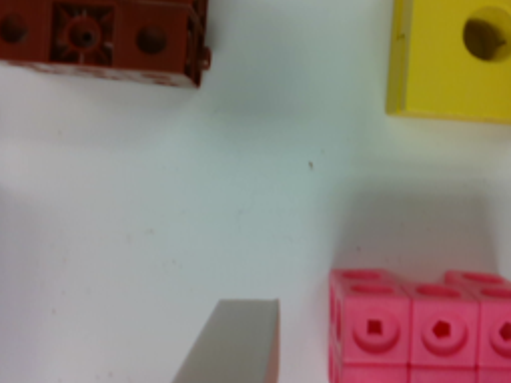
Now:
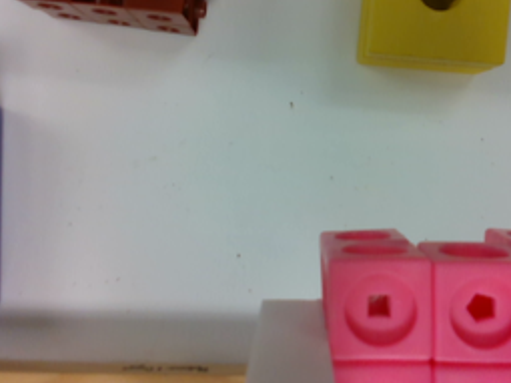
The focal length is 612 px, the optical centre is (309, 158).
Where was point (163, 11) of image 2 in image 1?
[160, 70]
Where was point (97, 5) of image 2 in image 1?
[80, 65]
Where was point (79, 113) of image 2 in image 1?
[63, 181]
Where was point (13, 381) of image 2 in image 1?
out of view
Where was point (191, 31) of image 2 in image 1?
[193, 84]
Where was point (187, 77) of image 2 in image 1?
[189, 136]
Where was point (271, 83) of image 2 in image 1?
[287, 141]
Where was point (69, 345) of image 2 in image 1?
out of view
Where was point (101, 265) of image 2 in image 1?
[91, 357]
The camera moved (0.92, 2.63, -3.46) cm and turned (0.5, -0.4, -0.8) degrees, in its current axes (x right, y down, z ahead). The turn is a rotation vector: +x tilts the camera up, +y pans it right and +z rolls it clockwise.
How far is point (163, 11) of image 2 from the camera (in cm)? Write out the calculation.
Same point in image 1: (160, 70)
Lens distortion: small
Corrected for the turn = (160, 70) rotated by (-0.5, 0.4, 0.8) degrees = (166, 74)
Disparity in y = 74 − 11 = 63 px
Pixels from centre = 74 − 158 = -84 px
Depth = (focal length × move down − pixels from centre × move ahead) / disparity = (612 × 2.63 − (-84) × (-3.46)) / 63 = (1609.56 − 290.64) / 63 = 1318.92 / 63 = 20.9 cm
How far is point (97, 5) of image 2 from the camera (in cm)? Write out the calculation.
Same point in image 1: (80, 65)
Lens distortion: small
Corrected for the turn = (80, 65) rotated by (-0.5, 0.4, 0.8) degrees = (86, 68)
Disparity in y = 68 − 5 = 63 px
Pixels from centre = 68 − 158 = -90 px
Depth = (focal length × move down − pixels from centre × move ahead) / disparity = (612 × 2.63 − (-90) × (-3.46)) / 63 = (1609.56 − 311.4) / 63 = 1298.16 / 63 = 20.6 cm
